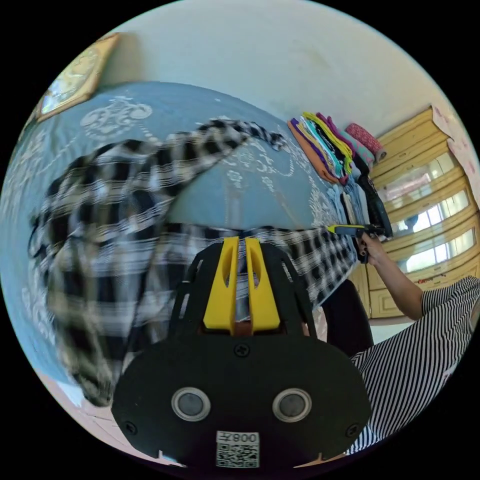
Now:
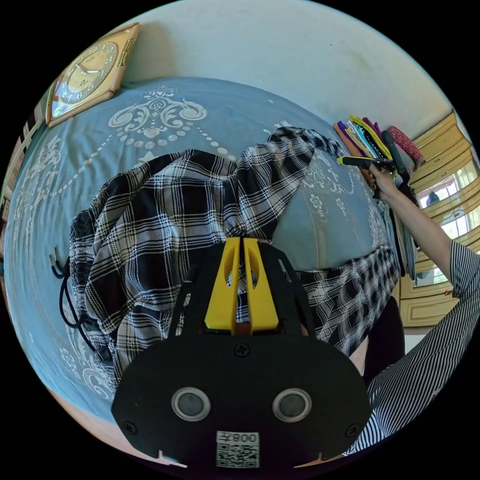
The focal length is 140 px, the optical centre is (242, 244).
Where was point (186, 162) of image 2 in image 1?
[120, 146]
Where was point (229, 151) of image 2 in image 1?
[158, 139]
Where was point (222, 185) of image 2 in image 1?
[144, 162]
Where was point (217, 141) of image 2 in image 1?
[152, 133]
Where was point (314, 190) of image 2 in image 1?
[235, 167]
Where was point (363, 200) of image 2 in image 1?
[304, 184]
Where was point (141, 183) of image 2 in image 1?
[91, 161]
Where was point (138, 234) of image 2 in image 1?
[82, 193]
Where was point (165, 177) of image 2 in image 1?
[106, 157]
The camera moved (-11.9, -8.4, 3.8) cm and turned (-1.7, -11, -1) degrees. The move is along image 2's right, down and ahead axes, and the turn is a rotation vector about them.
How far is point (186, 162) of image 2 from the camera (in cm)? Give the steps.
Same point in image 1: (120, 146)
Lens distortion: too large to triangulate
Depth by eye ≈ 16.2 cm
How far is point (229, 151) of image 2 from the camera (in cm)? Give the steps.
Same point in image 1: (158, 139)
Lens distortion: too large to triangulate
Depth by eye ≈ 22.5 cm
